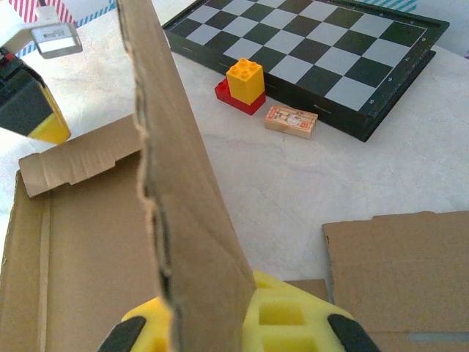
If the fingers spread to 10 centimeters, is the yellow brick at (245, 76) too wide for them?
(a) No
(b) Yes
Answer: a
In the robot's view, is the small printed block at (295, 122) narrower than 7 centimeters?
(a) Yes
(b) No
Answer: a
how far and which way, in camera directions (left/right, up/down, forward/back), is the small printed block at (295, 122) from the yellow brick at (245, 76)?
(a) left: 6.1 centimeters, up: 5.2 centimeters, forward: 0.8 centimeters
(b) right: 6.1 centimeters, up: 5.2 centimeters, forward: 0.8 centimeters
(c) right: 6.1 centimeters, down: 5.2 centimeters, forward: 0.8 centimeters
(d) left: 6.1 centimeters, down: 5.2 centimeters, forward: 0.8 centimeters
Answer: c
